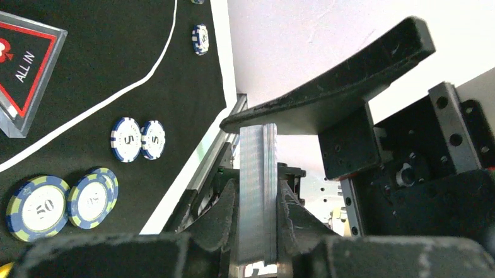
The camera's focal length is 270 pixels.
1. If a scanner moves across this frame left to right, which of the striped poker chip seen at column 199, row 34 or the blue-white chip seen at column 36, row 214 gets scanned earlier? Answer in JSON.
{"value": "the blue-white chip"}
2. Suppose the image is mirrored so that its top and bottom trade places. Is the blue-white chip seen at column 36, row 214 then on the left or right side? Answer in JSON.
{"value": "left"}
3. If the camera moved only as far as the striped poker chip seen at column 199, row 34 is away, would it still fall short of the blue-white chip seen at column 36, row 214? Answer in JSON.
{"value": "no"}
